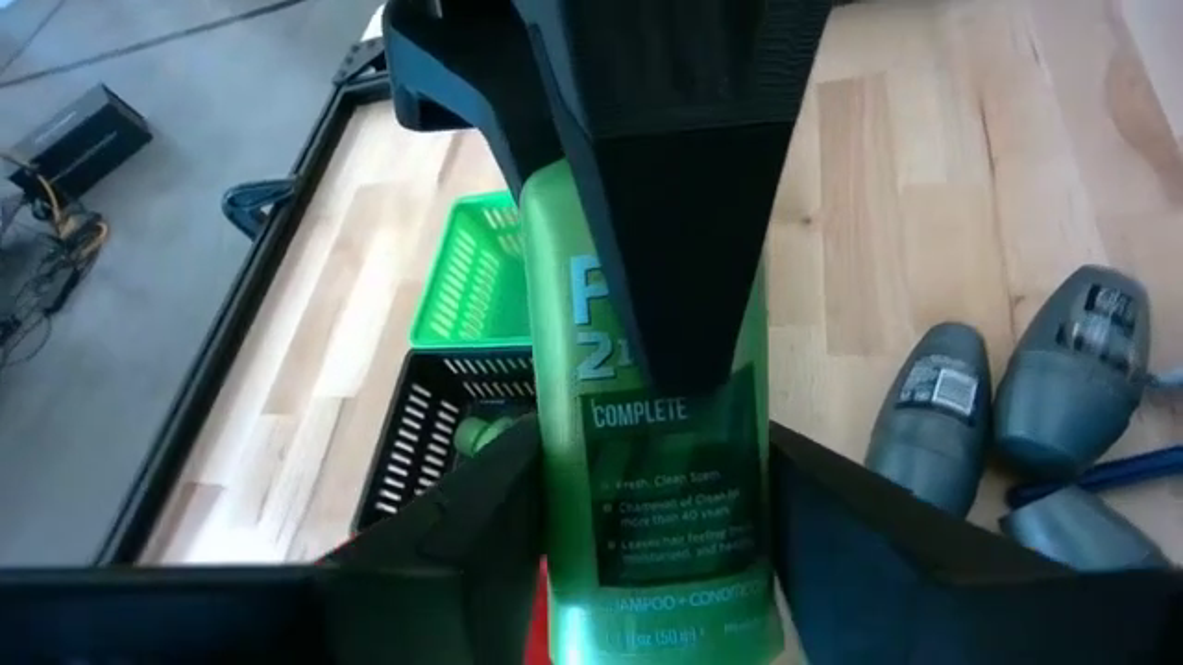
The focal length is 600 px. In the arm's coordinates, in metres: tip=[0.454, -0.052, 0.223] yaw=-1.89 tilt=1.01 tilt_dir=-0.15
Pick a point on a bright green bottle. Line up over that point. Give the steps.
Bright green bottle: at (651, 425)
Going straight down, the gripper lands at: (651, 442)
Gap right in the image: about 0.004 m
Gap up in the image: about -0.010 m (measured in the arm's xy plane; from this camera angle, the point appears above the landing spot)
Image right, in the arm's axes = (cos(yaw), sin(yaw)) = (cos(-1.89), sin(-1.89)) = (-0.314, -0.949)
Image up, in the arm's axes = (-sin(yaw), cos(yaw)) = (0.949, -0.314)
Move = gap right * image right + gap up * image up = 0.004 * (-0.314, -0.949) + (-0.010) * (0.949, -0.314) = (-0.011, -0.001) m
Target = tip + move = (0.454, -0.052) + (-0.011, -0.001) = (0.443, -0.053) m
Distance to move = sqrt((-0.011)^2 + (-0.001)^2) = 0.011 m
Already lined up (within 0.02 m)? 0.011 < 0.02, so yes
